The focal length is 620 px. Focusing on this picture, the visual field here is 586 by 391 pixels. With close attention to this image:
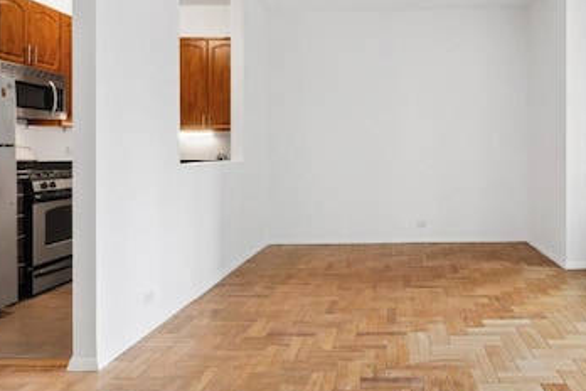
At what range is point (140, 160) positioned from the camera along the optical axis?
4179 mm

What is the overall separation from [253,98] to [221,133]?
1017 millimetres

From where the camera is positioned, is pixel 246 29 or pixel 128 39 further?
pixel 246 29

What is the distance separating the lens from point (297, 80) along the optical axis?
313 inches

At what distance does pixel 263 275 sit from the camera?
612 centimetres

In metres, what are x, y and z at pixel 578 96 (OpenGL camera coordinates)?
(2.75, 0.95, -5.67)

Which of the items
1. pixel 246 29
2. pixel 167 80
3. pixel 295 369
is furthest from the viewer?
pixel 246 29

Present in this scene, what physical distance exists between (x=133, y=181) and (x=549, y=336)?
2789mm

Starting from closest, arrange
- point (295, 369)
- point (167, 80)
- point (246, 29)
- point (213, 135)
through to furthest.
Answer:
point (295, 369) < point (167, 80) < point (246, 29) < point (213, 135)

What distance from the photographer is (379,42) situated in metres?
7.78

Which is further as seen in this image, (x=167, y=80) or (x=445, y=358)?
(x=167, y=80)

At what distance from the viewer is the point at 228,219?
6303mm

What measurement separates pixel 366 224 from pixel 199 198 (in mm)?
3127

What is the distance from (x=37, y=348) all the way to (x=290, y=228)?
4.34 m

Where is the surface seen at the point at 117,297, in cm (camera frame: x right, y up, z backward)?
(-101, -59, -388)

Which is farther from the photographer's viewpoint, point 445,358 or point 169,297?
point 169,297

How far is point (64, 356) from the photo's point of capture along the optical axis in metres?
3.88

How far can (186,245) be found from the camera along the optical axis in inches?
200

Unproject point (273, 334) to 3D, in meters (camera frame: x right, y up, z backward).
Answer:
(-0.11, -0.89, -4.14)

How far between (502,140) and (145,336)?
5.15 meters

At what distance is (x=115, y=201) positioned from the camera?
12.5ft

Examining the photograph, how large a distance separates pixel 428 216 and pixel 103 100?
201 inches

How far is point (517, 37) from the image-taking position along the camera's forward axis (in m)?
7.45
